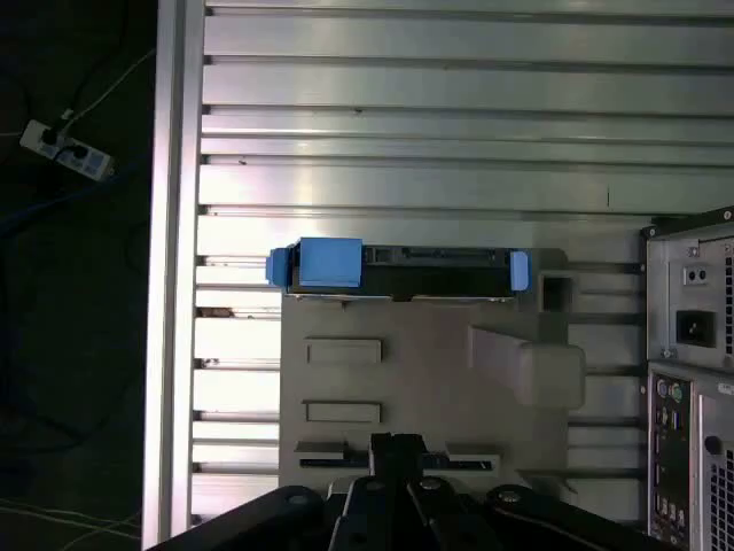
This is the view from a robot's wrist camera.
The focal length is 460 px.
how far away is pixel 587,153 from the camera in this shot

14.0 inches.

Estimate how far from the lens pixel 137,130 is.

46.5 inches.

Checking: how far is pixel 362,41 from my camera right now?

14.1 inches.

Guess how far pixel 552,263 is from the lens.

13.7 inches.

What distance is pixel 687,246 from the camera at?

12.6 inches.

What is the depth value of pixel 461,194?

13.9 inches.

Tell me the distance between the camera and pixel 372,193.

14.0 inches.

